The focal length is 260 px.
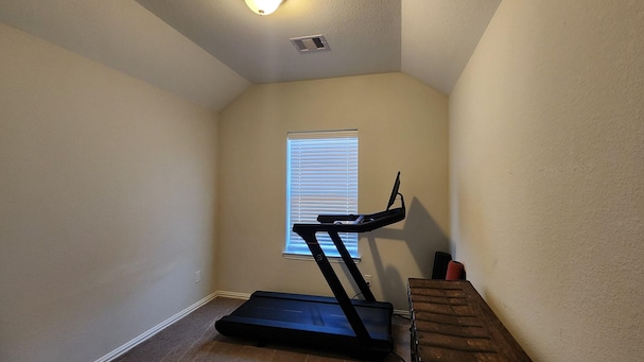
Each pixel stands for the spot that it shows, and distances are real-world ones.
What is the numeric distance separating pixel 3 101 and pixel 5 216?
651 millimetres

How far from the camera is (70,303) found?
1.81 metres

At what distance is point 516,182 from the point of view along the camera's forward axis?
1102 millimetres

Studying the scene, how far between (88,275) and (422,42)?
3021 mm

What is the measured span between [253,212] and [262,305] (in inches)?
41.5

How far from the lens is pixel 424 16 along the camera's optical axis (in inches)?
65.5

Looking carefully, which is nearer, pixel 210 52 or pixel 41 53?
pixel 41 53

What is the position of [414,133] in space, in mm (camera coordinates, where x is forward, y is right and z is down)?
(2756, 990, -509)

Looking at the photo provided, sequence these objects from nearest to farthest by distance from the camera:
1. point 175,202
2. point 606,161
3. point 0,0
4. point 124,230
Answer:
point 606,161 < point 0,0 < point 124,230 < point 175,202

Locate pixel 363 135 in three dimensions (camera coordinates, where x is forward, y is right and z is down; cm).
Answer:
(288, 47, -51)

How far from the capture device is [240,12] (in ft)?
6.01

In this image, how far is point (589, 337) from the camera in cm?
66

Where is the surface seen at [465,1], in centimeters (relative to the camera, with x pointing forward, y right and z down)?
(135, 75, -94)

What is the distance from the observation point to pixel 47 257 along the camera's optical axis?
1692mm

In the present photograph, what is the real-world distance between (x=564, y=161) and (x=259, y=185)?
282cm

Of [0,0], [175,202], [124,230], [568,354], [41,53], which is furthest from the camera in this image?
[175,202]

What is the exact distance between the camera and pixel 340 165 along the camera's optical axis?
118 inches

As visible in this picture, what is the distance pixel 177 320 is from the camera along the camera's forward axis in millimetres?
2654

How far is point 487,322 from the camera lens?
118cm

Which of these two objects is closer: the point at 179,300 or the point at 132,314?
the point at 132,314

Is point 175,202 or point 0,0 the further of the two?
point 175,202

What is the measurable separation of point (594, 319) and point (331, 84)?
9.24ft

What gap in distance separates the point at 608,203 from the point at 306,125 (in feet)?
8.79
